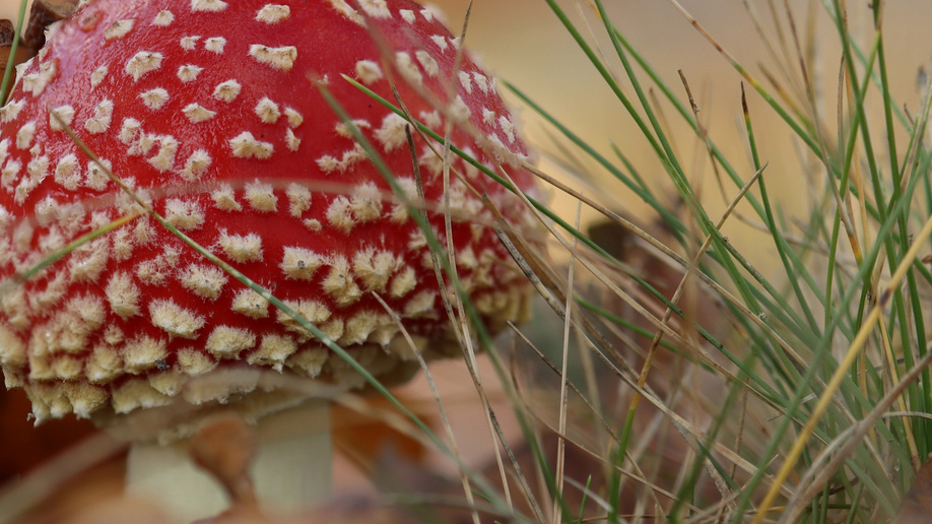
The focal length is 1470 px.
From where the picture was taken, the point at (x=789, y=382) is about 14.0 centimetres away.
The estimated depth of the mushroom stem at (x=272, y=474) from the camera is 17.4 centimetres.
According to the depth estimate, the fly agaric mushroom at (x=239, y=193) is 15.3 centimetres from the camera.
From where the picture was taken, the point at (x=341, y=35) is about 16.1 centimetres away.
